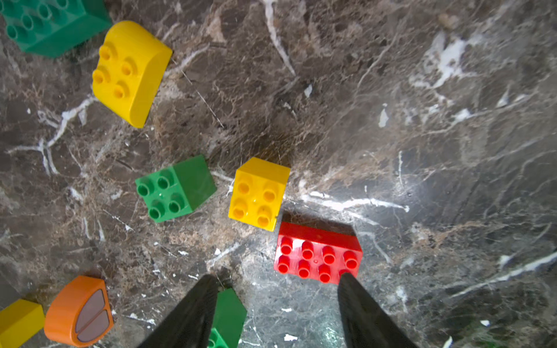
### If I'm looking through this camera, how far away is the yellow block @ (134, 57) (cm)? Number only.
13.0

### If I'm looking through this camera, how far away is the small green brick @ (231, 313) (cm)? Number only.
17.8

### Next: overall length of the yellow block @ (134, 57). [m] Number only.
0.059

